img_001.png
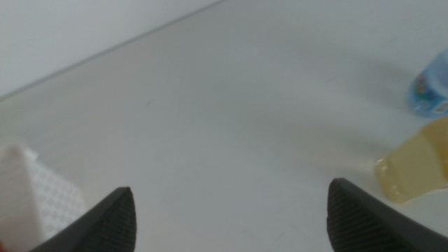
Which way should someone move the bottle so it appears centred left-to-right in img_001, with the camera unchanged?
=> left
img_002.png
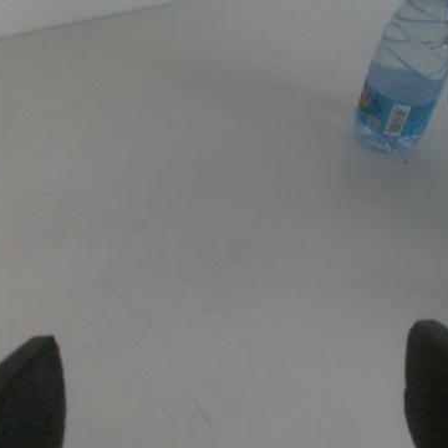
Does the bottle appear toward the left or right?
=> right
